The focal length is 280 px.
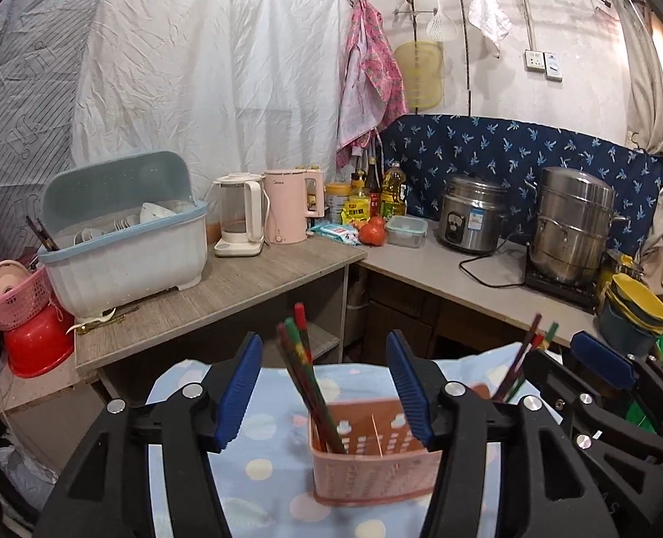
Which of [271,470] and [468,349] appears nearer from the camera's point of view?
[271,470]

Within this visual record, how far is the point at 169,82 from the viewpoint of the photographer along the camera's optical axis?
558 millimetres

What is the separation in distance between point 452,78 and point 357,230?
92.7cm

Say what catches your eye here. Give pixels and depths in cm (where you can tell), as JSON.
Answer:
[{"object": "light blue dotted cloth", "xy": [260, 467], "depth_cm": 28.6}, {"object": "L-shaped counter", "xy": [232, 290], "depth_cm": 60.6}, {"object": "rice cooker", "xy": [471, 213], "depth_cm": 84.8}, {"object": "blue-lidded dish box", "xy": [129, 249], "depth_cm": 43.9}, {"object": "pink perforated utensil holder", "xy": [368, 480], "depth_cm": 21.0}, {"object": "pink basket", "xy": [16, 295]}]

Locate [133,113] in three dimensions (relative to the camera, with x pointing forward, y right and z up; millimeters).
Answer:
(527, -542, 426)

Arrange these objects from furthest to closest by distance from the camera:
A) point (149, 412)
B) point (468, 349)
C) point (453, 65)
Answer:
point (453, 65) > point (468, 349) > point (149, 412)

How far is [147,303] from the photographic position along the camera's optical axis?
52.2cm

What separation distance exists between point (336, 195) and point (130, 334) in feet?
2.844

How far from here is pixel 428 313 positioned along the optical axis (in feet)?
2.850

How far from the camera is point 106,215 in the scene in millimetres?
533

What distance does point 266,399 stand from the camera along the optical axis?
382 mm

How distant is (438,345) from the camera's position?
0.901 m

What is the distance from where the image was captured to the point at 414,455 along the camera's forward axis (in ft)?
0.606

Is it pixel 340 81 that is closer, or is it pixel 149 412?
pixel 149 412

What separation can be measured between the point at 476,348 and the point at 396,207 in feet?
2.122

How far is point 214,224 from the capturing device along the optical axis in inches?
33.48

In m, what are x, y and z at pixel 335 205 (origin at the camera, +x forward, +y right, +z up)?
(1.072, 0.017, 0.248)

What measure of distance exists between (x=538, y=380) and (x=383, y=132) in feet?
4.643
